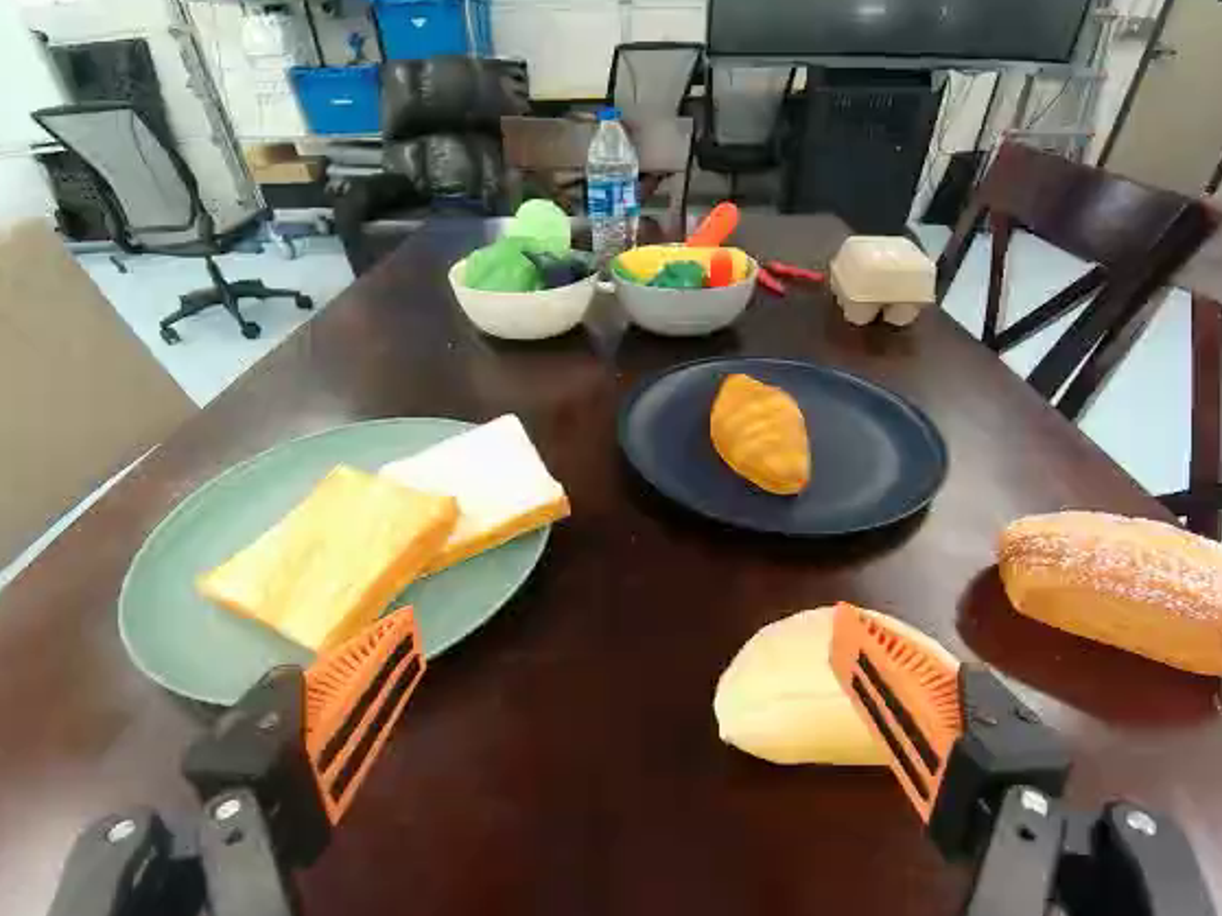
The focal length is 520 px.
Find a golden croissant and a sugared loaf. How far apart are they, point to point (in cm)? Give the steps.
Golden croissant: pixel (757, 436), depth ≈ 38.0 cm
Sugared loaf: pixel (1142, 593), depth ≈ 25.5 cm
Difference in the image plane ≈ 19.0 cm
Depth difference = 38.0 − 25.5 = 12.5 cm
Straight-line distance = √(difference in the image plane² + depth difference²) = √(19.0² + 12.5²) = 22.7 cm
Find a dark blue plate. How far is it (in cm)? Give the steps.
Position in the image: (910, 477)
Edges: (619, 430), (947, 467)
Apparent span = √((947 − 619)² + (467 − 430)²) = 330 px
Actual span ≈ 24.9 cm
Distance from the camera = focal length × actual span / apparent span = 520 × 24.9 / 330 = 39.2 cm
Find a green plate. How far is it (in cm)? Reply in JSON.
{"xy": [171, 602], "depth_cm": 30.2}
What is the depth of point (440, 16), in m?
2.32
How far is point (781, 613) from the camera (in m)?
0.30
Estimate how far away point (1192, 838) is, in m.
0.21
